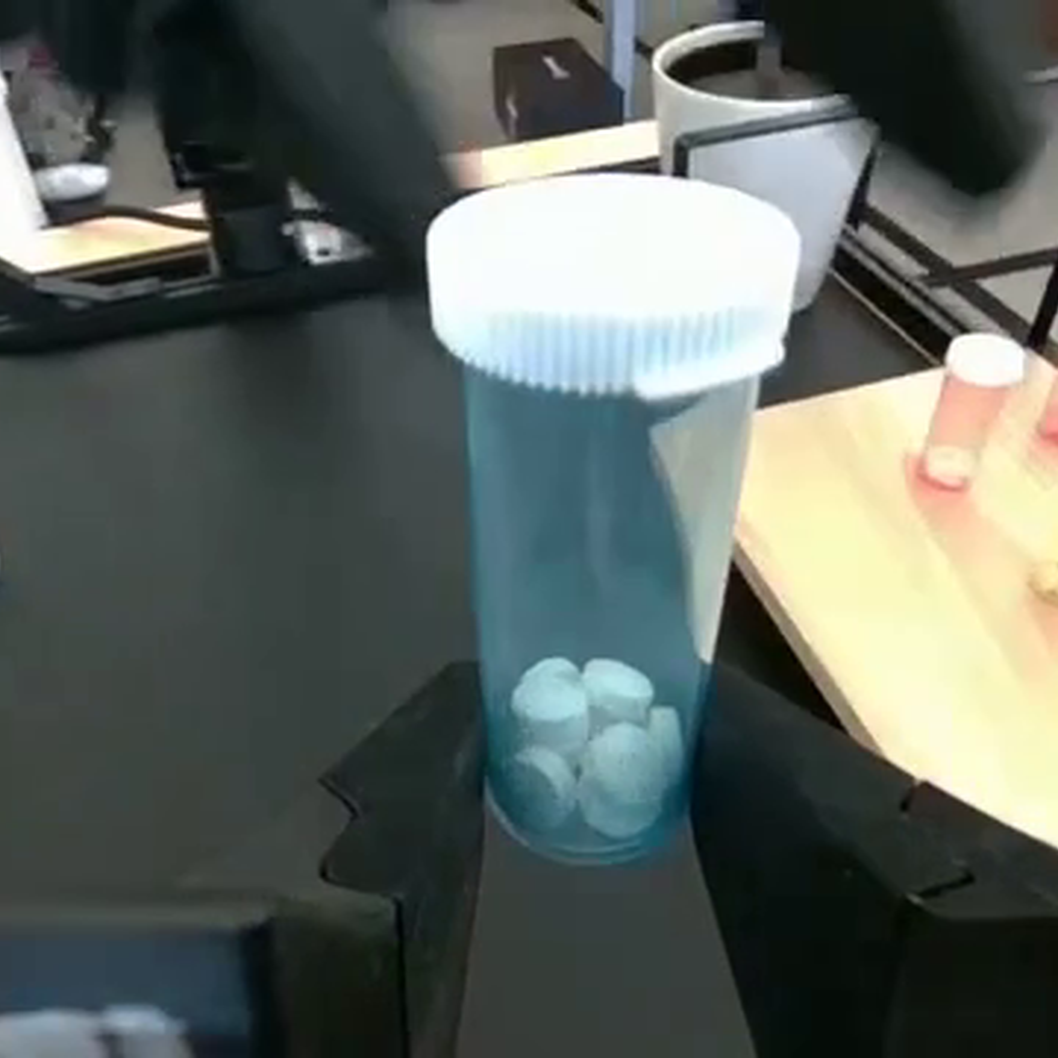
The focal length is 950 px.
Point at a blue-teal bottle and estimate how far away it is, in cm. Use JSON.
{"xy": [592, 501], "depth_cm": 7.4}
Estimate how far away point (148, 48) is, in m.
0.125
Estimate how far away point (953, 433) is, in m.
0.382
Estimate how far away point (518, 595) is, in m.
0.084
